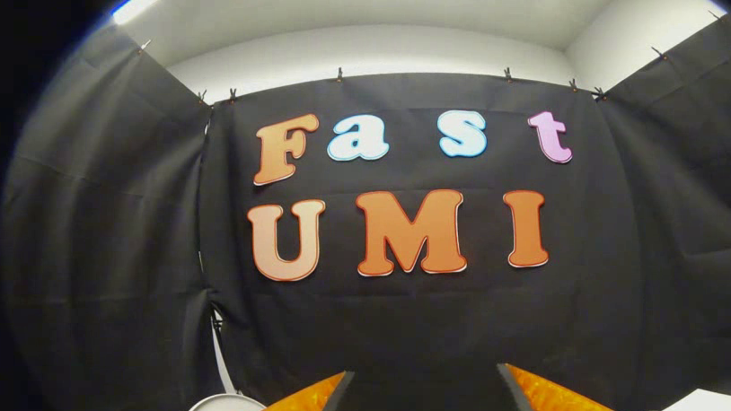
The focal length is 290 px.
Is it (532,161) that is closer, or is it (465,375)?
(465,375)

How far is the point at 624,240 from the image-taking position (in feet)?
2.863

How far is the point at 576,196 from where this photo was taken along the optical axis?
1.004 m

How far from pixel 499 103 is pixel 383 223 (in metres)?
0.863

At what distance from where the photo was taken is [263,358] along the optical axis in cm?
111.4

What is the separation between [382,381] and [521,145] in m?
1.252

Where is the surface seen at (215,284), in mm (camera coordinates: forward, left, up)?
(1151, 688, -356)

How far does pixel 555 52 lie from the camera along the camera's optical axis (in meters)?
2.059

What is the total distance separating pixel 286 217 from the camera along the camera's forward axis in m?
1.169

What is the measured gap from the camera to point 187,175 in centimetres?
119.8

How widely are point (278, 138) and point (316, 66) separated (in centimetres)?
120.0

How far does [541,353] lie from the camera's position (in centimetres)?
82.8

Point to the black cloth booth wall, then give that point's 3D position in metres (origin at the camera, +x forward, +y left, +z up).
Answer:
(416, 317), at (0.961, -0.172, -0.453)

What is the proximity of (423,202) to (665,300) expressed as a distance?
3.695ft

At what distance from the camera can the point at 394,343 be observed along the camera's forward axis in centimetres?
95.4

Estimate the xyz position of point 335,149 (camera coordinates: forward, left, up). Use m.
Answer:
(1.235, 0.133, 0.275)

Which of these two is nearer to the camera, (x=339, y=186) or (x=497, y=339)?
(x=497, y=339)
